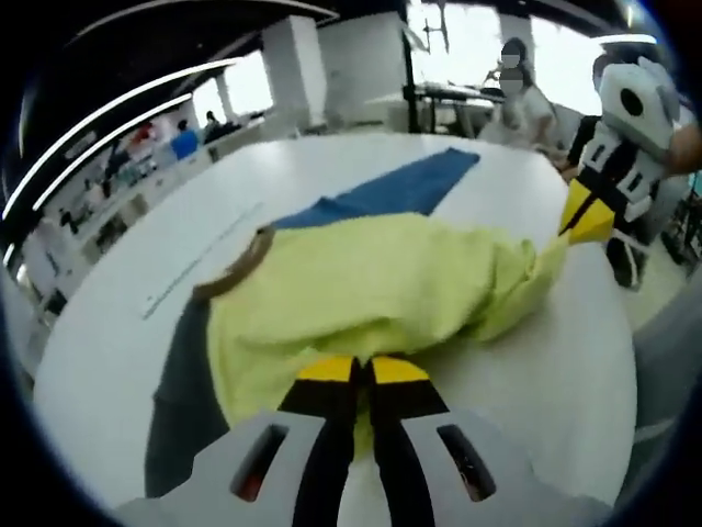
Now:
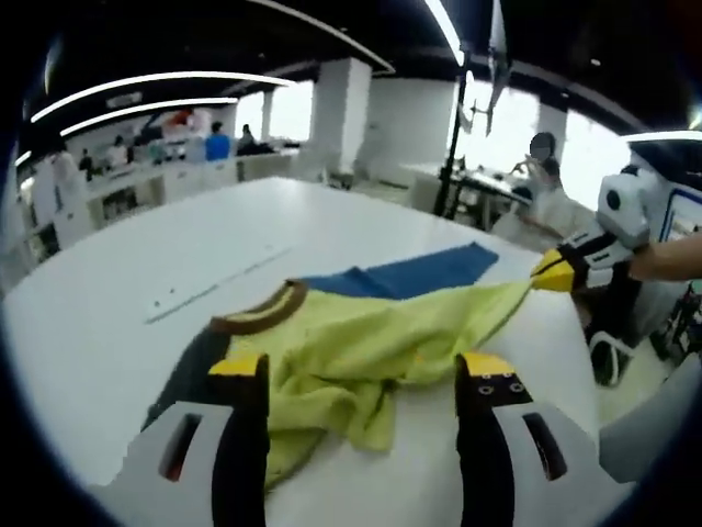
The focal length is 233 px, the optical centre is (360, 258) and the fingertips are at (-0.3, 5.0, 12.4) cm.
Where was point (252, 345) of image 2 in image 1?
[231, 303]
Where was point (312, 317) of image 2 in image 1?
[281, 258]
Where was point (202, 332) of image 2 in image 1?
[187, 306]
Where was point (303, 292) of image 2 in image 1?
[270, 236]
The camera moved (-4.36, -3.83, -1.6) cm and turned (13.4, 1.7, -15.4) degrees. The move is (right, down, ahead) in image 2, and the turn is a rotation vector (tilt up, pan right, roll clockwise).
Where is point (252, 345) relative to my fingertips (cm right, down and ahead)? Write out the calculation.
Match in image 1: (231, 303)
Lens distortion: too large to triangulate
Depth ≈ 21.3 cm
Right of the camera ≈ -11.2 cm
Down from the camera ≈ 9.1 cm
Offset = (right, down, depth) − fingertips = (-11.2, 9.1, 21.3) − (-0.3, 5.0, 12.4) = (-10.9, 4.1, 8.9) cm
Would the fingertips close on that exact spot? no
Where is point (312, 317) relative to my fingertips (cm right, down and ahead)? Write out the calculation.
Match in image 1: (281, 258)
Lens distortion: small
With the camera's turn undone = (281, 258) rotated by (-13.4, -1.7, 15.4) degrees = (267, 290)
Parallax in x = 267 − 312 = -45 px
Pixels from centre = 267 − 360 = -93 px
Depth = (focal length × move right − pixels from centre × move ahead) / parallax = (233 × (-4.36) − (-93) × (-1.6)) / (-45) = (-1015.88 − 148.8) / (-45) = -1164.68 / (-45) = 25.9 cm
Right of the camera ≈ -5.6 cm
Down from the camera ≈ 6.9 cm
Offset = (right, down, depth) − fingertips = (-5.6, 6.9, 25.9) − (-0.3, 5.0, 12.4) = (-5.3, 1.9, 13.5) cm
Would the fingertips close on that exact spot? no
